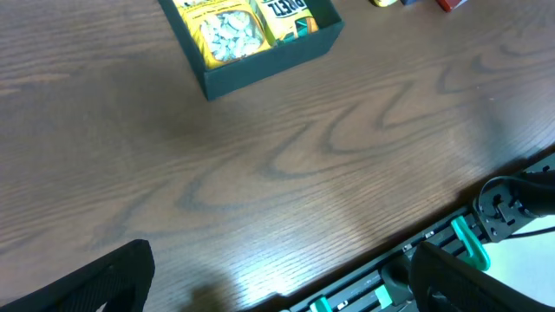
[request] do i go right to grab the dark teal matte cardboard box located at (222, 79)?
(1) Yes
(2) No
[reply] (2) No
